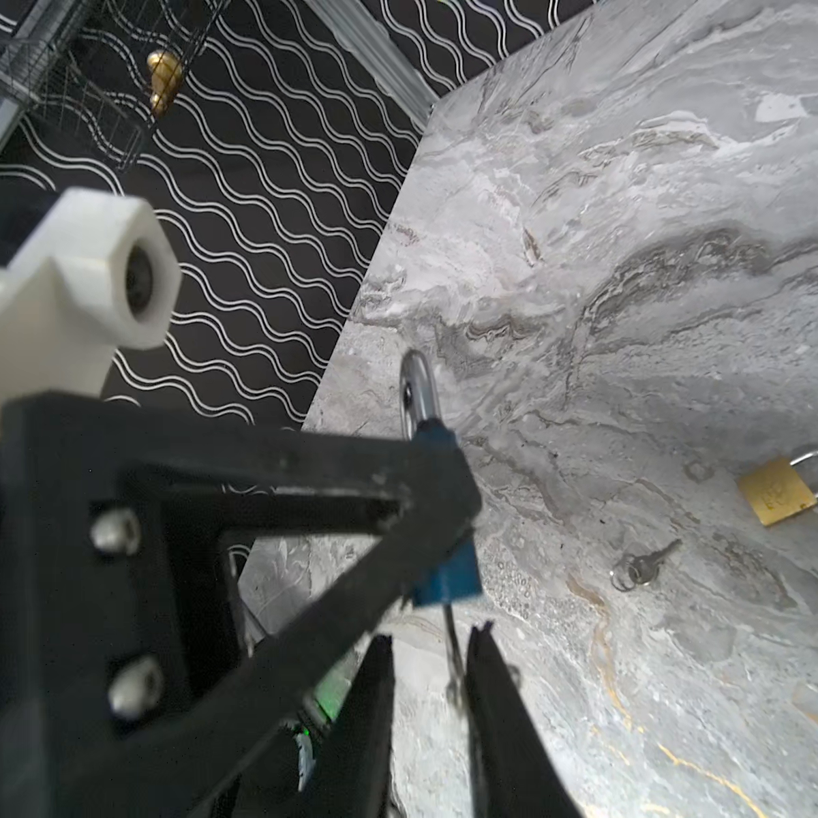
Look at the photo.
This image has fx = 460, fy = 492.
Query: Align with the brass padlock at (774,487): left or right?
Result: Should be right.
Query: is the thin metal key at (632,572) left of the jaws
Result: No.
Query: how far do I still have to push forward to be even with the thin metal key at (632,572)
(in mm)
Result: Approx. 121mm.
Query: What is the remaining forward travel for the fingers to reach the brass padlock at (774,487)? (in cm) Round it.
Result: 11cm or so.
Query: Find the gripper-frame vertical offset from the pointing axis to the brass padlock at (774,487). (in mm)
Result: In the gripper frame, the vertical correction needed to align with the brass padlock at (774,487) is 44mm down.
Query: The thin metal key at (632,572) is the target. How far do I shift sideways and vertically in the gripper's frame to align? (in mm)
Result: The gripper should go 114mm to the right and 106mm down.
